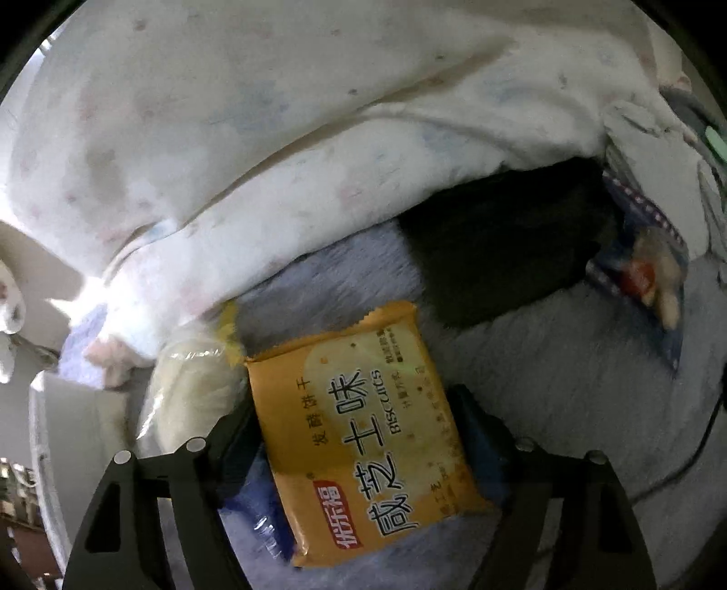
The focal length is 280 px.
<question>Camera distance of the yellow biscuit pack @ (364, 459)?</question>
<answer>0.080 m</answer>
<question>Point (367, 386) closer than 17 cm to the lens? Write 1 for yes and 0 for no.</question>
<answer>1</answer>
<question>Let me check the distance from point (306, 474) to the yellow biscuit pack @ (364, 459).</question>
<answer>0.019 m</answer>
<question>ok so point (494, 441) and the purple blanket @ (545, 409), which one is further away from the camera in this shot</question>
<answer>the purple blanket @ (545, 409)</answer>
